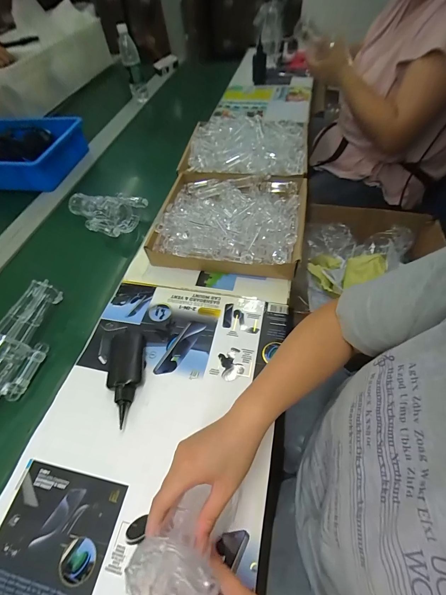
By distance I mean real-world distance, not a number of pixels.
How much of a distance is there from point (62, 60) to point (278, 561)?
162.0 cm

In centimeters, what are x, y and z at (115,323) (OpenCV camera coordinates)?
(-19.8, 4.7, 51.9)

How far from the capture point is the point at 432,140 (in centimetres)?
71.4

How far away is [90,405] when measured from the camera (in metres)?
0.43

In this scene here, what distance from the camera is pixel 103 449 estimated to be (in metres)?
0.39

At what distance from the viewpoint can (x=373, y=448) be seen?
0.26 metres

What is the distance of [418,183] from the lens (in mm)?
822

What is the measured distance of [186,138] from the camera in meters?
1.27

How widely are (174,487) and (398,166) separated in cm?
93.0

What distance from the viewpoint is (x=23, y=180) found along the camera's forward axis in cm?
78.5

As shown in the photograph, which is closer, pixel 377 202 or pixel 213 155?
pixel 213 155

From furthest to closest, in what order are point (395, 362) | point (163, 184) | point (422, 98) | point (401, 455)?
point (163, 184), point (422, 98), point (395, 362), point (401, 455)

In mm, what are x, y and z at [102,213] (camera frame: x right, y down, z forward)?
(-286, -200, 669)

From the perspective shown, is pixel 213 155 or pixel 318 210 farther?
pixel 318 210

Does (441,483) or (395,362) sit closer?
(441,483)

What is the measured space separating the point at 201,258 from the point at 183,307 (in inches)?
3.84

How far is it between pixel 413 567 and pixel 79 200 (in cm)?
82.6

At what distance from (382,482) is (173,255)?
453 millimetres

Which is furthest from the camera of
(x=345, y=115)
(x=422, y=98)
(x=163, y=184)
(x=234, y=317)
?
(x=163, y=184)

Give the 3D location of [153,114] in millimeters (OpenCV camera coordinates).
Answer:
(-290, -761, 1167)

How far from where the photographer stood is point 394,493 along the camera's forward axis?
0.761ft

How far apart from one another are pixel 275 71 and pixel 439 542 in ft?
5.11

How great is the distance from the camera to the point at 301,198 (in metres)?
0.63
